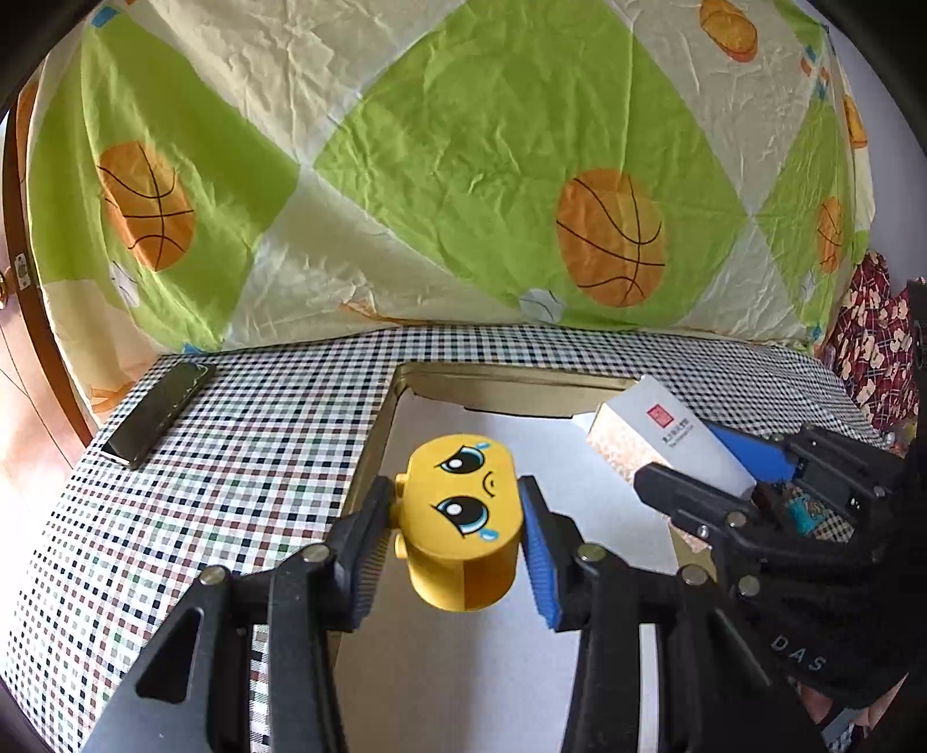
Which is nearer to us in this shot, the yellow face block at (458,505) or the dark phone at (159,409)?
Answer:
The yellow face block
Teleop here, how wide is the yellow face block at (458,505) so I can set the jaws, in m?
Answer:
0.037 meters
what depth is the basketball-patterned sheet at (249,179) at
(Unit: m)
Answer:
0.256 meters
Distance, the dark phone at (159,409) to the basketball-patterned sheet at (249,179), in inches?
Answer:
9.7 inches
